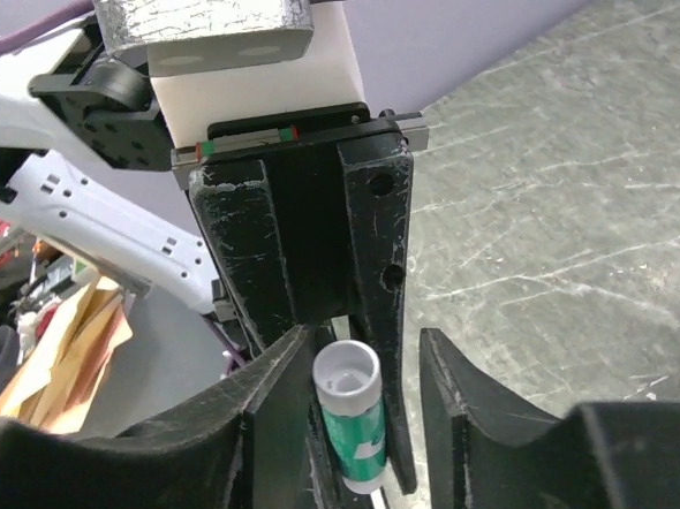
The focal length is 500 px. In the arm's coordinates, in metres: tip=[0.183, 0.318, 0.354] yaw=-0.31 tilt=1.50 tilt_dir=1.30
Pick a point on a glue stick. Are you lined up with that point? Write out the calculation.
Glue stick: at (347, 377)
Where the gripper would land, going straight down: (370, 338)
Gap right in the picture ≈ -0.007 m
Gap up in the picture ≈ -0.011 m
Picture right, in the arm's axes = (cos(yaw), sin(yaw)) = (cos(-0.31), sin(-0.31)) = (0.952, -0.305)
Picture up, in the arm's axes = (-sin(yaw), cos(yaw)) = (0.305, 0.952)
Move = gap right × picture right + gap up × picture up = -0.007 × (0.952, -0.305) + (-0.011) × (0.305, 0.952) = (-0.010, -0.008) m
Goal = tip + move = (0.183, 0.318) + (-0.010, -0.008) = (0.173, 0.310) m
Length of the move = √((-0.010)² + (-0.008)²) = 0.013 m
Lined up (within 0.02 m)? 0.013 < 0.02, so yes
